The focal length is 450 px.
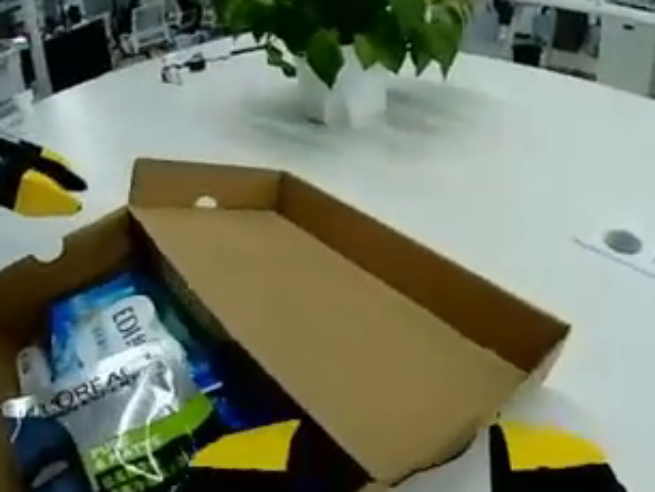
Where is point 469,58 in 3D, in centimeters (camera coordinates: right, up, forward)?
(33.6, 45.7, 99.1)

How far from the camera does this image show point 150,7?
4731 mm

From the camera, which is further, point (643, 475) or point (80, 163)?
point (80, 163)

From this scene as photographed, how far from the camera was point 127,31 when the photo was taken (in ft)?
16.330

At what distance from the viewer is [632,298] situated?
1.015 feet

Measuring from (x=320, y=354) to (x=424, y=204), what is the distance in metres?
0.283

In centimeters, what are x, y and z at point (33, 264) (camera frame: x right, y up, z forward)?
(-23.2, -1.6, 29.9)

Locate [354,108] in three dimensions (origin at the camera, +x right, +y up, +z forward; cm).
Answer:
(3.7, 20.8, 65.9)

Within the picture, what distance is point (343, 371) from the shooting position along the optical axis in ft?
0.696

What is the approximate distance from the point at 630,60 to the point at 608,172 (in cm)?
261.2

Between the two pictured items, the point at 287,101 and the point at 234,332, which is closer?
the point at 234,332

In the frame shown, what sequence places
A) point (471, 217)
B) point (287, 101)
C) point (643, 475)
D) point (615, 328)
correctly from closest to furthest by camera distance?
point (643, 475)
point (615, 328)
point (471, 217)
point (287, 101)

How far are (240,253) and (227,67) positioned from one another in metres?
0.994

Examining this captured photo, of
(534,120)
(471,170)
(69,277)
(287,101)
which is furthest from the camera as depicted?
(287,101)

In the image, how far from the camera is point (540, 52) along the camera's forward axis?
348.6cm

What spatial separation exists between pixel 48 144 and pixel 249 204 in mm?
714

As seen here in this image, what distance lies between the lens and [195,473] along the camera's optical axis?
3.25 inches

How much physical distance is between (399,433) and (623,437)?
6.34 inches

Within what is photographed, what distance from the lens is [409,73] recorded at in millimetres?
901

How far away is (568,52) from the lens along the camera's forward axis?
3.754 metres

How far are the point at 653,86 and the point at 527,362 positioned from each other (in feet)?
9.925

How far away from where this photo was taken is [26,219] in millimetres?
561

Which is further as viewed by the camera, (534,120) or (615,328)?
(534,120)
